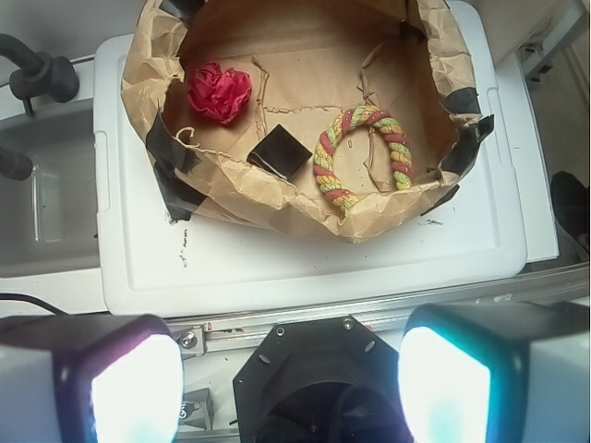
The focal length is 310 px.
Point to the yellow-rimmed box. No yellow-rimmed box in this image.
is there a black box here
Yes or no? Yes.
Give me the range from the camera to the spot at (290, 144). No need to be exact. Roughly 25 centimeters.
